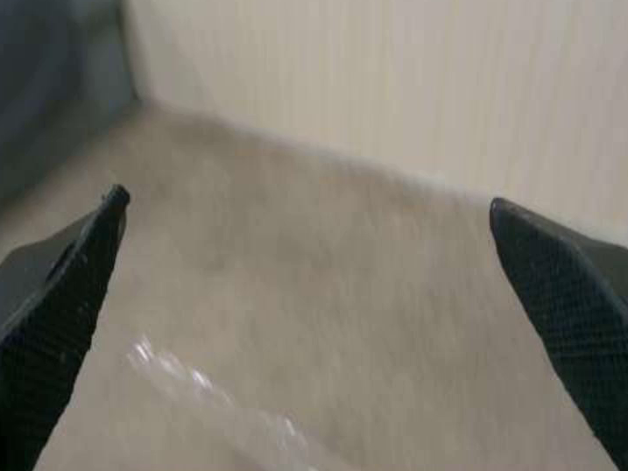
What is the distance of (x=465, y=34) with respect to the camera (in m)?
0.601

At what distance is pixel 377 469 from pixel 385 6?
471 millimetres

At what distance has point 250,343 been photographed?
53.5 cm

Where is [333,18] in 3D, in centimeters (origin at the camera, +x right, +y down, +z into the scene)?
(3.0, -25.7, 67.6)

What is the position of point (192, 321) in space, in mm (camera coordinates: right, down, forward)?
(-162, 86, 560)

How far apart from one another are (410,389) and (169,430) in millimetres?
269

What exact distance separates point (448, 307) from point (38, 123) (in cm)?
70.4

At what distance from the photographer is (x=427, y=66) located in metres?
0.642

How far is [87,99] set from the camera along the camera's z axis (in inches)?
31.97

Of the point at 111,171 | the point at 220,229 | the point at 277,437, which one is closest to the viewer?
the point at 277,437

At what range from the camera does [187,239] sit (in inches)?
26.18

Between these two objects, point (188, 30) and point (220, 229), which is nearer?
point (220, 229)

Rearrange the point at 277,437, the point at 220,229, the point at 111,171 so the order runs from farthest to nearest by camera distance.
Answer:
the point at 111,171
the point at 220,229
the point at 277,437

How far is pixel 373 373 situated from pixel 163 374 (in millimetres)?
250

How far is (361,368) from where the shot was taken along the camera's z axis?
1.672 feet

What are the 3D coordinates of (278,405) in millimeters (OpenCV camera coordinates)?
(-41, 143, 481)

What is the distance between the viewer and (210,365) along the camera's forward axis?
20.29 inches

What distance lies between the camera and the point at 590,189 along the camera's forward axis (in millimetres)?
615

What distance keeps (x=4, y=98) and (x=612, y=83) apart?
2.851 feet

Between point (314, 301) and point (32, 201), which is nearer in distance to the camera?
point (314, 301)

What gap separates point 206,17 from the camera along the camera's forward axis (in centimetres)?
78.3

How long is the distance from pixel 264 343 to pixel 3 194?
0.524 m

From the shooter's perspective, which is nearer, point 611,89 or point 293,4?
point 611,89
